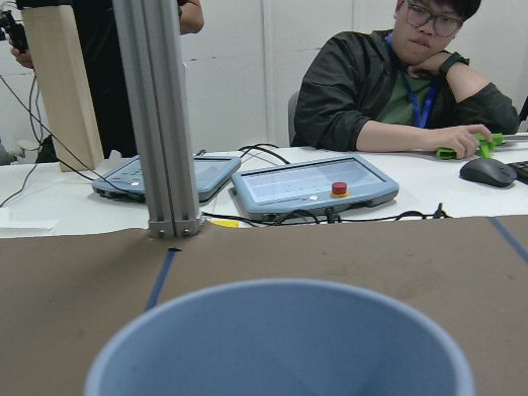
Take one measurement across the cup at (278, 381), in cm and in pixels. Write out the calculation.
Real size ≈ 10.3 cm
Edge pixels: (86, 381), (472, 381)
Apparent size = 472 - 86 = 386 px
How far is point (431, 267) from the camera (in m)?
0.505
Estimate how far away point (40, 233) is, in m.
0.912
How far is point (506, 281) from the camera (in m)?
0.473
